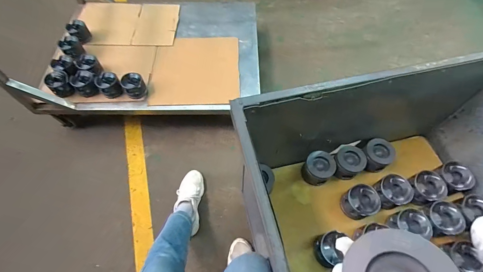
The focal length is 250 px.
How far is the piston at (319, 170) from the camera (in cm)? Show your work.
Edges: (301, 168), (336, 168)
Real size ~ 10.9 cm
Size in pixels = 336 - 301 = 35 px
Distance = focal length * real size / size in pixels = 250 * 10.9 / 35 = 77.9 cm
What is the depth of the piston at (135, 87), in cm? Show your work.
Edges: (127, 73), (140, 98)
Real size ~ 12.5 cm
Size in pixels = sqrt((140 - 127)**2 + (98 - 73)**2) = 28 px
Distance = focal length * real size / size in pixels = 250 * 12.5 / 28 = 111.6 cm
